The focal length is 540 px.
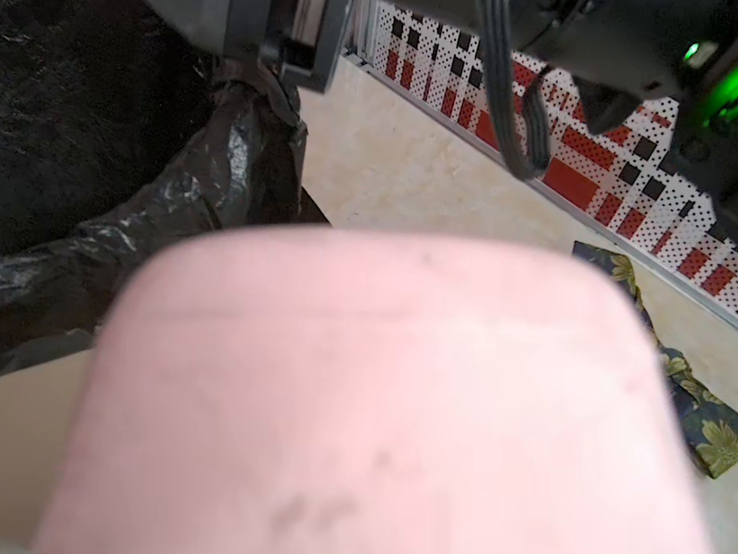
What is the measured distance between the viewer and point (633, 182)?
642 mm

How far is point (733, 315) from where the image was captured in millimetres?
627

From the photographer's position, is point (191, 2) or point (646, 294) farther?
point (646, 294)

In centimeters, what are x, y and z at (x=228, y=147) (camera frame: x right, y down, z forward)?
(-4.7, -3.9, 17.9)

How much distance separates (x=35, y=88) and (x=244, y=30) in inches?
9.34

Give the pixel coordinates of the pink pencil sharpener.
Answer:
(365,498)

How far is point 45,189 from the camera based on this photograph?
0.33 m

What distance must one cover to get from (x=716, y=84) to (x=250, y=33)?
0.12m

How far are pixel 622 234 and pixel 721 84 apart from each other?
1.885 ft

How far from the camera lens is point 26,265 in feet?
0.44

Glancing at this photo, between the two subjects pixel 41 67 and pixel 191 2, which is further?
pixel 41 67

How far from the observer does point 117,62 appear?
0.29 m

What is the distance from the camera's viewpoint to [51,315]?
0.14 m

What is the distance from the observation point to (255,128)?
0.19 meters

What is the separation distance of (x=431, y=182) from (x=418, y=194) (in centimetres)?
2.7

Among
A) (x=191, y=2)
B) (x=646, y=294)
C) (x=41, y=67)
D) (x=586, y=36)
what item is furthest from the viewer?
(x=646, y=294)

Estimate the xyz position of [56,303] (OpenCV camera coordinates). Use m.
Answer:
(-0.084, 0.007, 0.142)

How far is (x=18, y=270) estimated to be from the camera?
133mm
